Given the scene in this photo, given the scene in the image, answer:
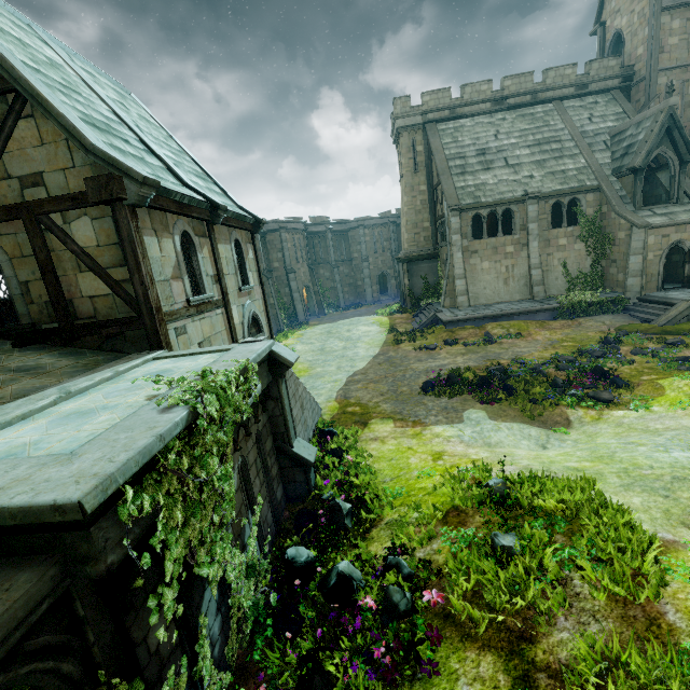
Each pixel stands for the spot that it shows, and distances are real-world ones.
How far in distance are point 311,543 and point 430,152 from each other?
28646 mm

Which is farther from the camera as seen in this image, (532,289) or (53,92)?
(532,289)

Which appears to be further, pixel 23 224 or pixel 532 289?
pixel 532 289

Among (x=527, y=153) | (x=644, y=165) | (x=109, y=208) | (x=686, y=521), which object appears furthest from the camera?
(x=527, y=153)

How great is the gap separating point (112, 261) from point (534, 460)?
1055 centimetres

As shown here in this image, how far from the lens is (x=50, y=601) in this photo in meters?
2.71

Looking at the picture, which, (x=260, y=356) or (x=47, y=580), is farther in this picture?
(x=260, y=356)

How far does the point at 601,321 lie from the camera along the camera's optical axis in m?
19.2

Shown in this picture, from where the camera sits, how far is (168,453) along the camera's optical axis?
366 centimetres

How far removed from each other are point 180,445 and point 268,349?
3472mm

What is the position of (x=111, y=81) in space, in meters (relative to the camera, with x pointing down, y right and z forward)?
(-10.14, -8.98, 13.27)

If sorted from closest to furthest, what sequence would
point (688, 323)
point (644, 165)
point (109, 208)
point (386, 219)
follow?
point (109, 208) < point (688, 323) < point (644, 165) < point (386, 219)

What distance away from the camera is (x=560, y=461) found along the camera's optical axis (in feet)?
24.6

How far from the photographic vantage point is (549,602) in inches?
159

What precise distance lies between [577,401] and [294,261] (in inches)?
1183

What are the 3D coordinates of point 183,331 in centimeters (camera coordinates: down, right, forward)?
(-36, -433, 926)

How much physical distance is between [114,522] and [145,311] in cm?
603

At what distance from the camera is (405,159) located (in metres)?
27.7

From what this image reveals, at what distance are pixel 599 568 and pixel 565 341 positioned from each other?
1517 cm

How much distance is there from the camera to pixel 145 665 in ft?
11.4

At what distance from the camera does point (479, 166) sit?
2411cm

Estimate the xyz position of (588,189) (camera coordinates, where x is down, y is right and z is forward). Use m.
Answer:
(-9.91, 15.46, 21.94)

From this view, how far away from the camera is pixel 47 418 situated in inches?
187
